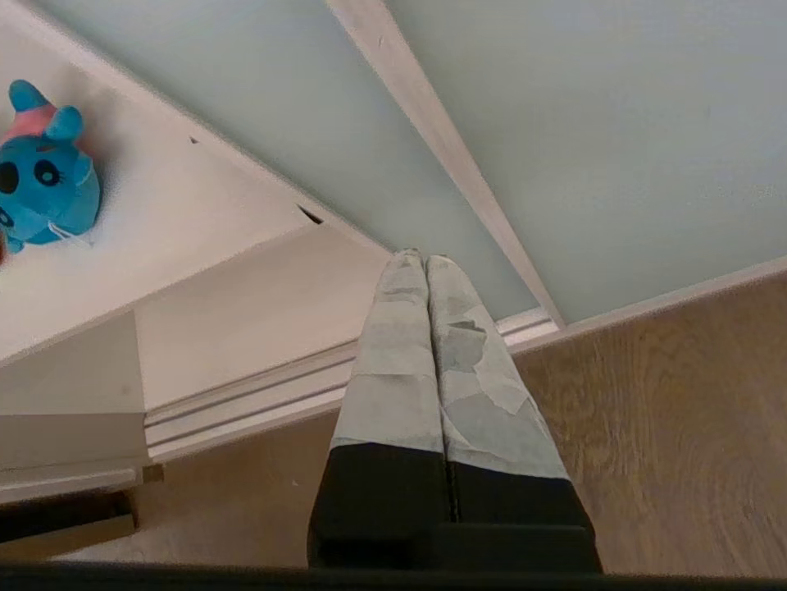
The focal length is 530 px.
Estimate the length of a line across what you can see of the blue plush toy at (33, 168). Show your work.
Actual span ≈ 18.4 cm
Endpoints: (11, 84), (53, 240)
Span in pixels = √((53 - 11)² + (240 - 84)²) = 162 px
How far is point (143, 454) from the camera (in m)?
1.100
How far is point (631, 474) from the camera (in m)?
0.854
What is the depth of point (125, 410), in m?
1.074
